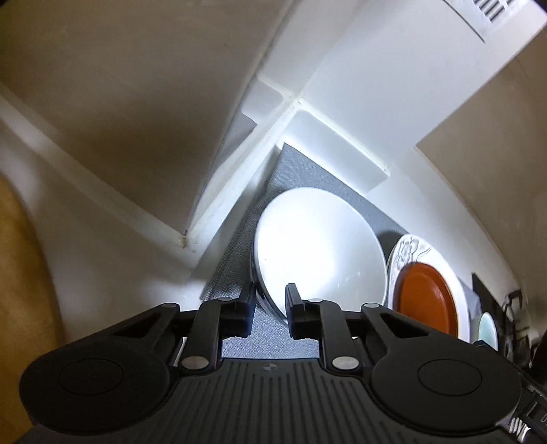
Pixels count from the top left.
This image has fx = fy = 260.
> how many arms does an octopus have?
eight arms
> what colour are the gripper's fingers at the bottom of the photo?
black
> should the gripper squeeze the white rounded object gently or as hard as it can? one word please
gently
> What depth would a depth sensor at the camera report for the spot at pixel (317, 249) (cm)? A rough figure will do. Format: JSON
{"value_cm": 19}
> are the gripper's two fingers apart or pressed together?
apart
